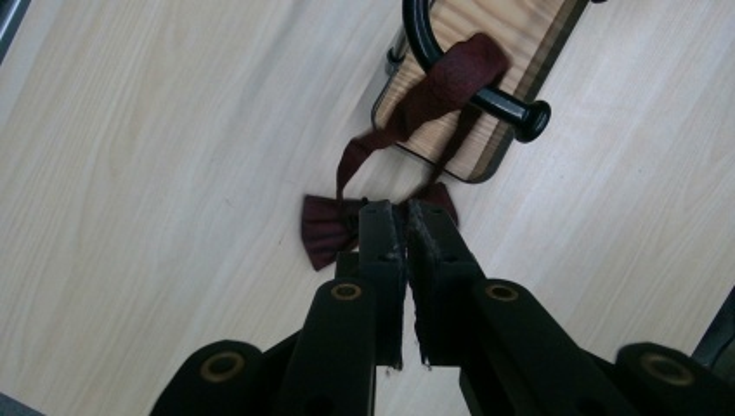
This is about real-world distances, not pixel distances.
dist the spot at pixel column 597, row 283 to the spot at pixel column 304, row 58	29.7 cm
viewer distance to the spot at pixel column 597, row 283	30.5 cm
the spot at pixel column 304, row 58 depth estimate	29.0 cm
the spot at pixel column 106, row 108 distance to camera	29.2 cm
distance from camera to the spot at pixel column 557, row 94	29.3 cm
